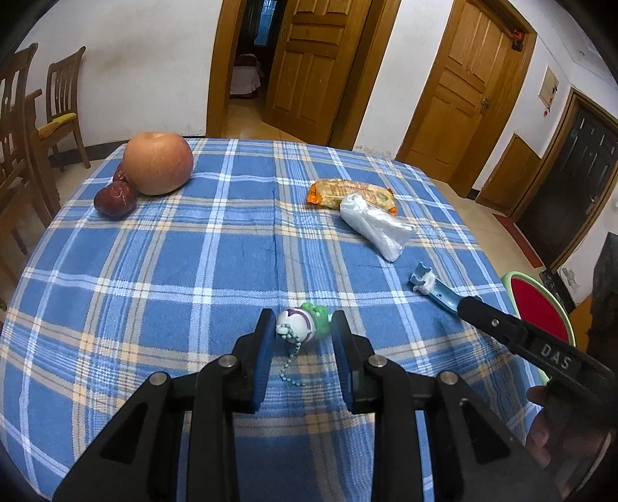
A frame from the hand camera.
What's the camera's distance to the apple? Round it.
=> 17 cm.
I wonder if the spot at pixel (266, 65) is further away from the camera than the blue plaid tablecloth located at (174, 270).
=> Yep.
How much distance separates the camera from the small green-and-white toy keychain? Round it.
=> 11 cm.
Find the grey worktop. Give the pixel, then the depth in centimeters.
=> No grey worktop in view.
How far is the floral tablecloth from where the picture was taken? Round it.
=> Floral tablecloth not visible.
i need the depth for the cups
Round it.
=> Not in frame.
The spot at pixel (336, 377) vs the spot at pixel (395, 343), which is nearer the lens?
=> The spot at pixel (336, 377).
